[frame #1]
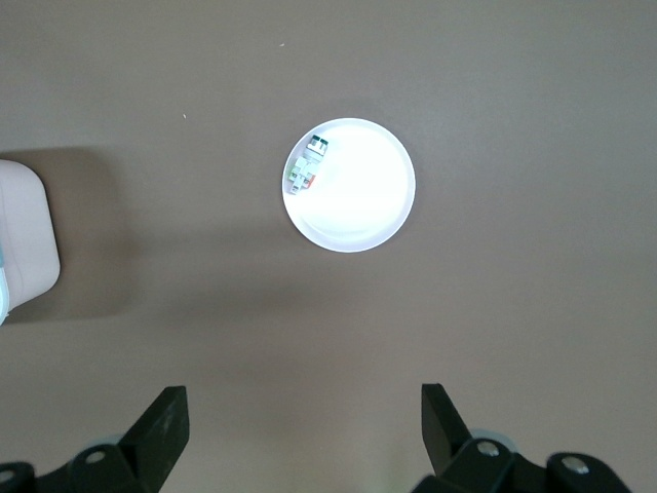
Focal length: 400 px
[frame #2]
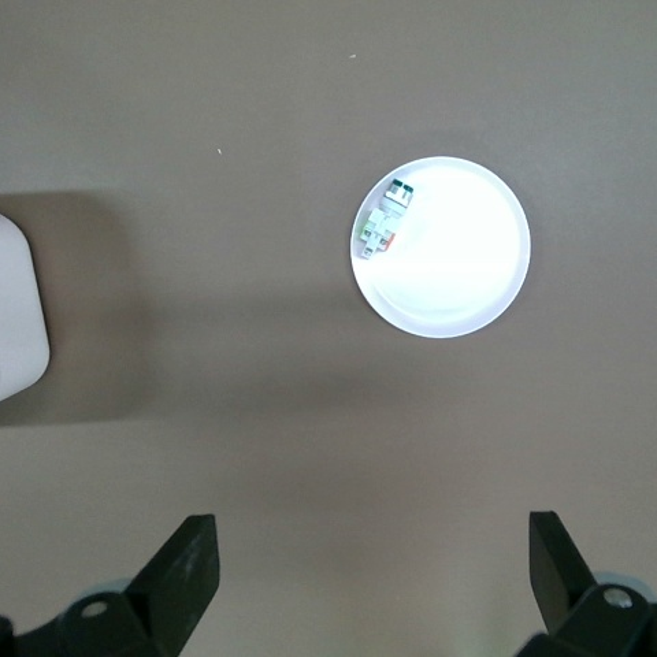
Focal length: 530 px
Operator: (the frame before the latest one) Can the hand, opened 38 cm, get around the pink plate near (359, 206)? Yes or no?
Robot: yes
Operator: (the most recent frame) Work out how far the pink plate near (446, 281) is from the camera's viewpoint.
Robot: about 56.5 cm
